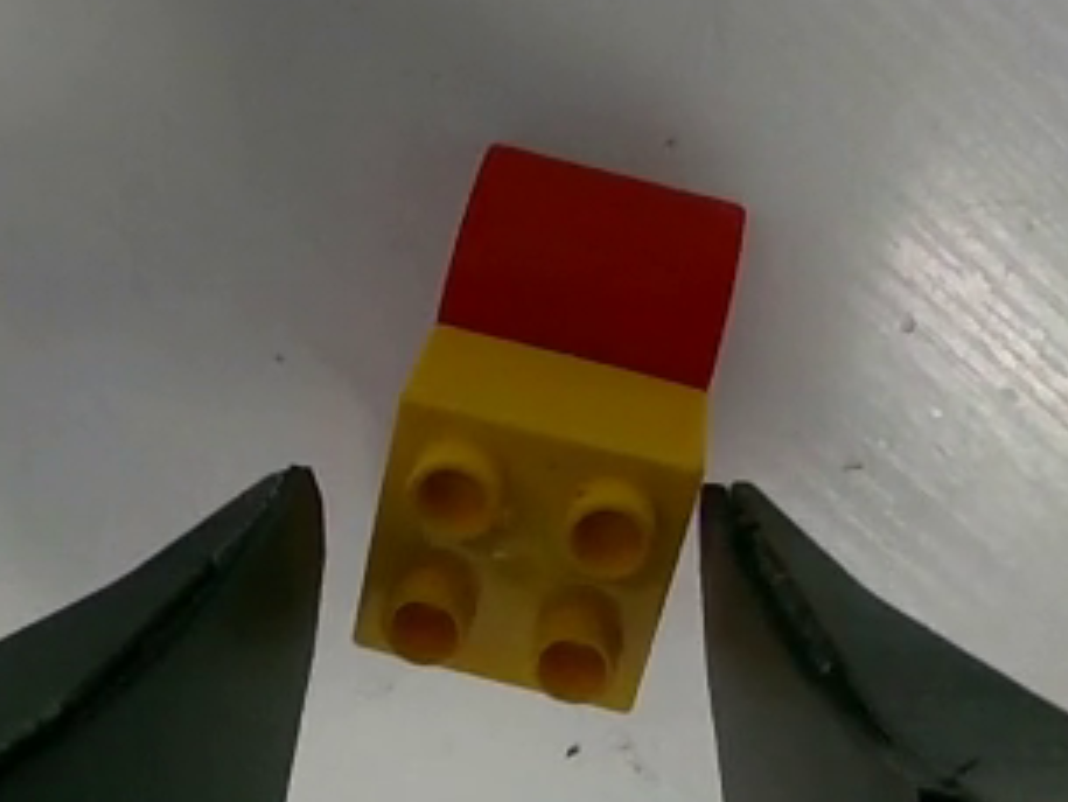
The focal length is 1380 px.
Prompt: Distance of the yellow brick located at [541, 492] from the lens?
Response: roughly 13.1 centimeters

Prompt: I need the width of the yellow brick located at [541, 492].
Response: roughly 2.8 centimeters

